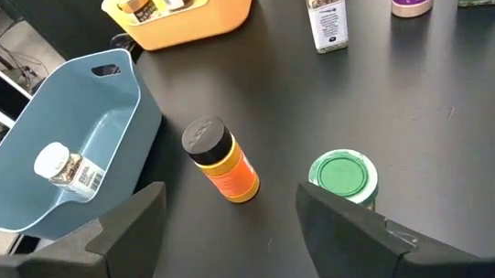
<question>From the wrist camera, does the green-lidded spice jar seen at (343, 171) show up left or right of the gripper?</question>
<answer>right</answer>
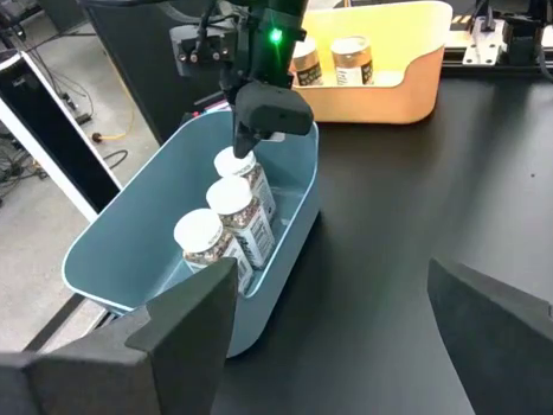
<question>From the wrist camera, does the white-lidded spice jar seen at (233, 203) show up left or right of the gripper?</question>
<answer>left</answer>
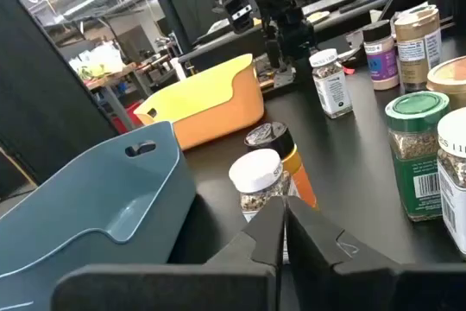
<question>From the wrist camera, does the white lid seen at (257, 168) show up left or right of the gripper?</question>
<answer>left</answer>
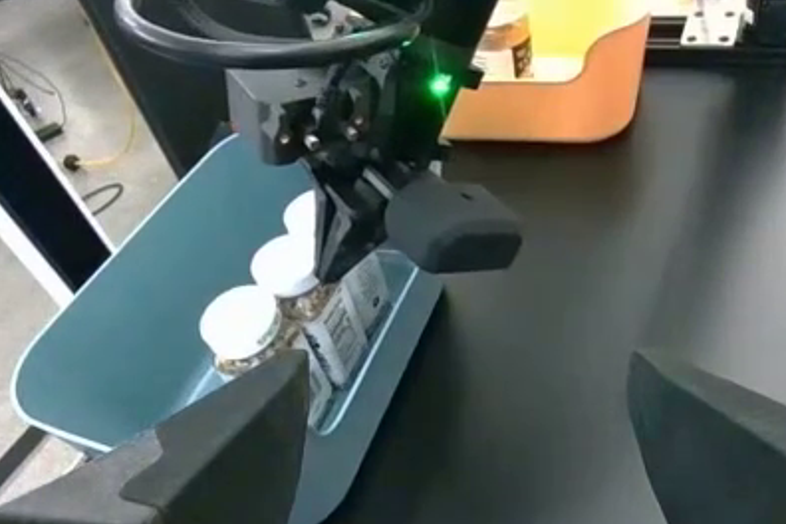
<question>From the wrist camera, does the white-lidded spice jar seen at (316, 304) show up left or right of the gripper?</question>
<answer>left</answer>
